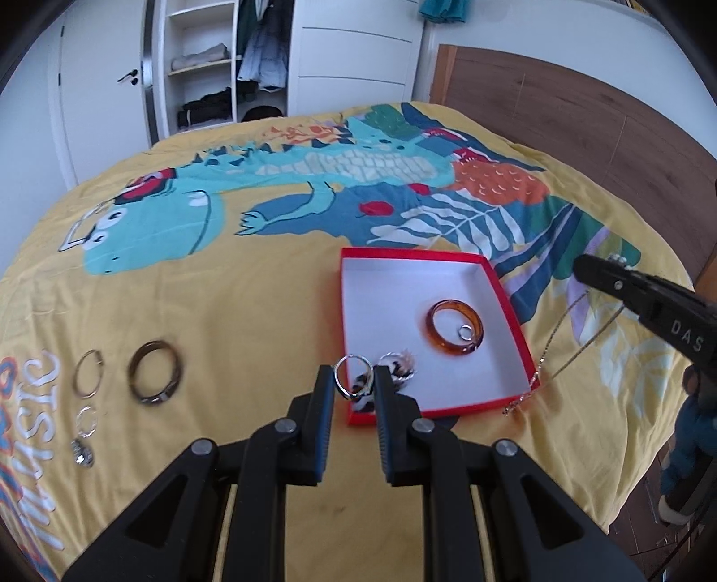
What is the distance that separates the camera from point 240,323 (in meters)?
0.292

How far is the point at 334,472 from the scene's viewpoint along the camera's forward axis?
20.2cm

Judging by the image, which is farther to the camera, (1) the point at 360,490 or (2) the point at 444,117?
(2) the point at 444,117

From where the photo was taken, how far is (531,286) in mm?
365

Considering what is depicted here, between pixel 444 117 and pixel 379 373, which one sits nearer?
pixel 379 373

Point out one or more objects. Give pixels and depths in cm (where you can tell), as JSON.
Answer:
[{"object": "silver ring", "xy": [351, 373]}, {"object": "red box", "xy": [493, 368], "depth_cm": 28.7}]

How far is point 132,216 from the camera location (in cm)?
42.5

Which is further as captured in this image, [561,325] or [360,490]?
[561,325]

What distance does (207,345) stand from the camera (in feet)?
0.880

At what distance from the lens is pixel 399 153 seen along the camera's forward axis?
70.8cm

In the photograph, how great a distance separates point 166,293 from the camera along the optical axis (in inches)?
11.96

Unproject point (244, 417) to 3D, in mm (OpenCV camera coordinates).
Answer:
(-103, 109, 226)

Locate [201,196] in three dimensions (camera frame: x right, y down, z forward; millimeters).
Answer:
(-318, -217, 476)

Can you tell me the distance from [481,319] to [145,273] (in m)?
0.472

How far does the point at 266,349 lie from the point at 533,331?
13.00 inches

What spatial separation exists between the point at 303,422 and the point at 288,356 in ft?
0.666

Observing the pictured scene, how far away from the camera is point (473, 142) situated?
683 mm

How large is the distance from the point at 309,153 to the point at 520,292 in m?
0.596
